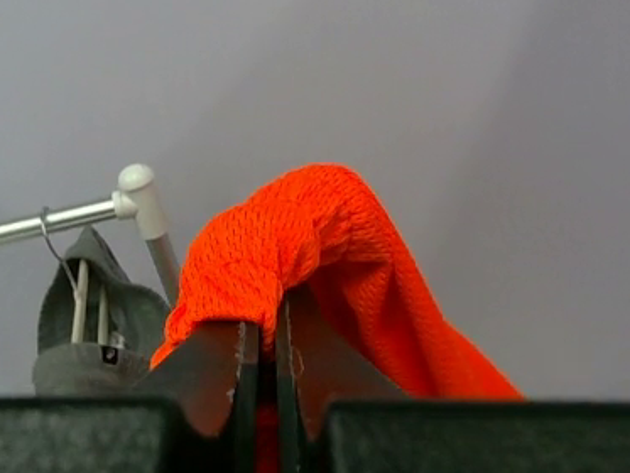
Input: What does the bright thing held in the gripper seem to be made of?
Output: Textured fabric
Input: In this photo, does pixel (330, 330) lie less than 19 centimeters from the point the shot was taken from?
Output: yes
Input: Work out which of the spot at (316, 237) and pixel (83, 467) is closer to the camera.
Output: pixel (83, 467)
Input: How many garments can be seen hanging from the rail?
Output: Just one
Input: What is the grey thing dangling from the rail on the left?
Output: It looks like a grey hooded garment on a hanger.
